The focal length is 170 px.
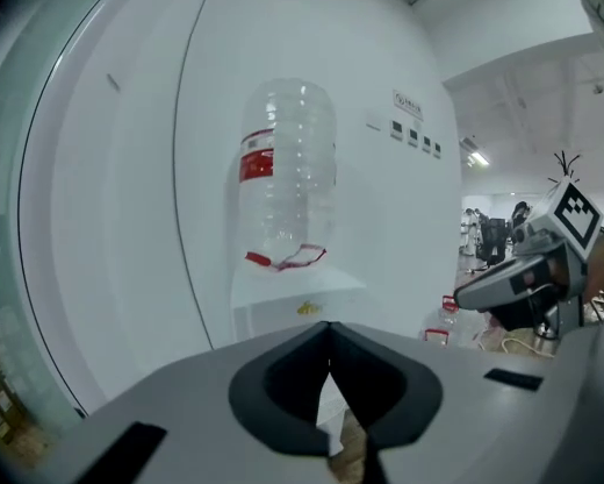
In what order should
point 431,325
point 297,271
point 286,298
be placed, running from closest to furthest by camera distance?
point 286,298 < point 297,271 < point 431,325

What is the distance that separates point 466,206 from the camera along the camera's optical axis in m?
4.529

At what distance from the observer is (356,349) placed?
3.08 inches

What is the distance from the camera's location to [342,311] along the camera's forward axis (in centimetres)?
36.4

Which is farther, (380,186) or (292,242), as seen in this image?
(380,186)

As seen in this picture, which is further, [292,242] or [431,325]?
[431,325]

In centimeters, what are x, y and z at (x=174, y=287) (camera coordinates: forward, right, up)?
(48.6, -39.8, -14.2)

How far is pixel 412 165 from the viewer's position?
0.777 metres

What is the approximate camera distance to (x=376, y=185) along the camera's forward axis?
70.8cm

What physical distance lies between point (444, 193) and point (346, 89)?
2.875 ft

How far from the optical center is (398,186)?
0.754 m

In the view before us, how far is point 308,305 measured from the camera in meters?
0.336

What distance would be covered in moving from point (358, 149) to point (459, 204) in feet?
3.302

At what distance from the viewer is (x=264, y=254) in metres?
0.391

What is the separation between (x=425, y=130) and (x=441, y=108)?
41.3 cm

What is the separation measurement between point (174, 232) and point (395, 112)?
109.5cm

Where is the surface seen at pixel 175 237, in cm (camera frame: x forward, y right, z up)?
(47.4, -37.7, 1.1)

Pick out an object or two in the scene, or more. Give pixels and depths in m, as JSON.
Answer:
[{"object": "dispenser", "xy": [295, 301], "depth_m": 0.326}]
